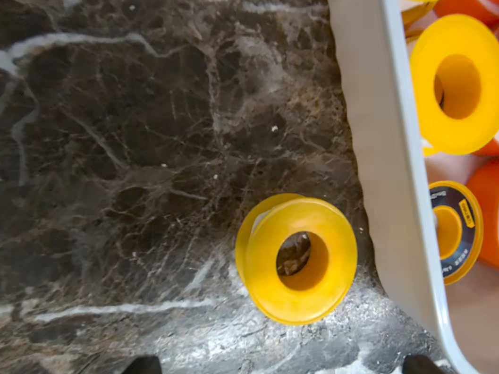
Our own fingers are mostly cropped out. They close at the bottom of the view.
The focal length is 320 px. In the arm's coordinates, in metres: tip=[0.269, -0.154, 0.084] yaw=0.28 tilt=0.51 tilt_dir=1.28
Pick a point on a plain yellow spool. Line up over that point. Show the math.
Plain yellow spool: pixel (297, 298)
Going straight down, the gripper lands at: (238, 285)
Offset right in the picture ≈ 0.024 m
Offset up in the picture ≈ 0.000 m
Picture right, in the arm's axes = (cos(yaw), sin(yaw)) = (cos(0.28), sin(0.28)) = (0.961, 0.276)
Picture up, in the arm's axes = (-sin(yaw), cos(yaw)) = (-0.276, 0.961)
Move = offset right × picture right + offset up × picture up = 0.024 × (0.961, 0.276) + 0.000 × (-0.276, 0.961) = (0.023, 0.007) m
Goal = tip + move = (0.269, -0.154) + (0.023, 0.007) = (0.292, -0.147) m
Distance to move = √(0.023² + 0.007²) = 0.024 m
Lined up before moving (within 0.02 m)? 0.024 ≥ 0.02, so no
